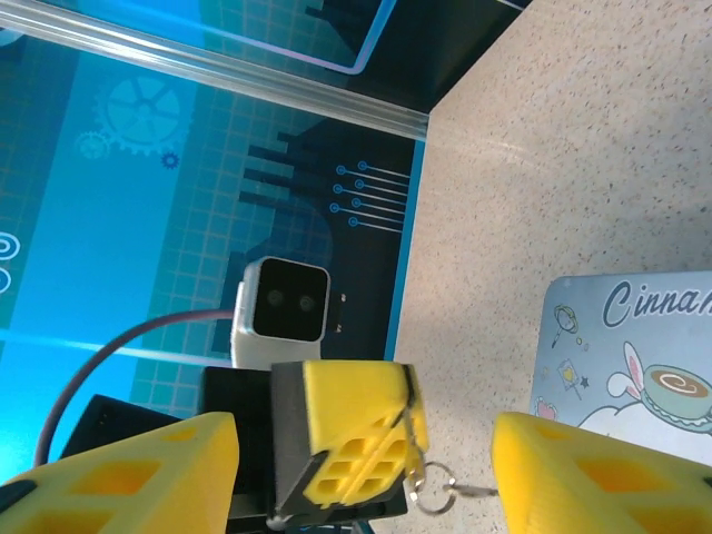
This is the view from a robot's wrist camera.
Depth to the spot at pixel (602, 33), please. Report lengths in centimetres. Just the number.
=> 37.3
How much more depth does the spot at pixel (90, 120) have than the spot at pixel (424, 356) (centimetres)? Just the number.
=> 10.6
what is distance of the spot at pixel (33, 358) to the camera
Report lengths in centimetres. Just the number.
=> 66.3
